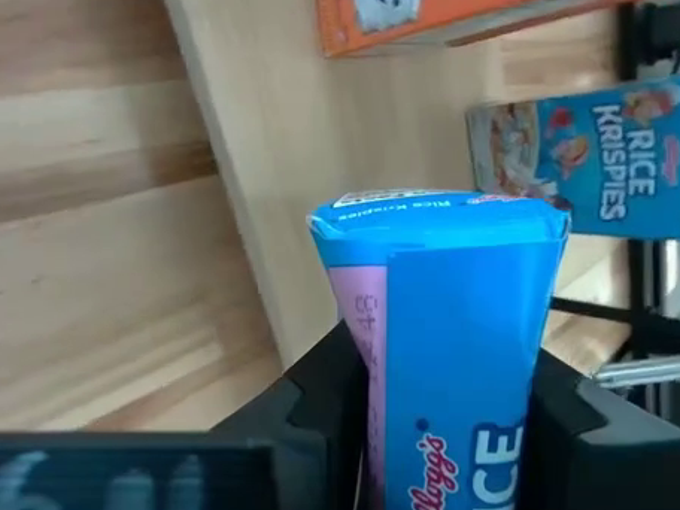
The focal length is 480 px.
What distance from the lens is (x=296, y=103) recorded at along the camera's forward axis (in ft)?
0.696

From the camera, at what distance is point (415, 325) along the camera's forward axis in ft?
0.208

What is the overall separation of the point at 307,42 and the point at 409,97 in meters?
0.068

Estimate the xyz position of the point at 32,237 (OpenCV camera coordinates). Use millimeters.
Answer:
(-118, -7, 195)

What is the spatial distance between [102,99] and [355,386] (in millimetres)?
186

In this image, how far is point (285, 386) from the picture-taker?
0.071 metres

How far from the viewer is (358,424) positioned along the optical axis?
74mm

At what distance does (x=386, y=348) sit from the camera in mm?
65

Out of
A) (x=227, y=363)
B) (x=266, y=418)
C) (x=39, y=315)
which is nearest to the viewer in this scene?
(x=266, y=418)

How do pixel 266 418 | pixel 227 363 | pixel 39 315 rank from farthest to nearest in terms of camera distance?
1. pixel 227 363
2. pixel 39 315
3. pixel 266 418

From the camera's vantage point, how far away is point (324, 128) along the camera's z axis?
0.731ft

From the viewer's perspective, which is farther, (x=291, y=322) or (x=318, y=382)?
(x=291, y=322)

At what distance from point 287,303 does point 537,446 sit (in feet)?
0.521

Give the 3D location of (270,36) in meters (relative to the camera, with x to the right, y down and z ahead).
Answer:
(-0.028, -0.090, 0.201)

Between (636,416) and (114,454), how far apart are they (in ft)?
0.198

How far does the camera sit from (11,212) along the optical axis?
0.190 m

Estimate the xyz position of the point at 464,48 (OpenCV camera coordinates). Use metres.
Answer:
(0.075, -0.123, 0.283)

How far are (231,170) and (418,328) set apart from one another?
0.490 ft

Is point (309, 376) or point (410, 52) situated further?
point (410, 52)

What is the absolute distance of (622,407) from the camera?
0.204 ft

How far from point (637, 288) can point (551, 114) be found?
488 mm

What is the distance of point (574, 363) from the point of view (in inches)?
20.69

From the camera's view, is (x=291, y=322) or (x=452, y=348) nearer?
(x=452, y=348)
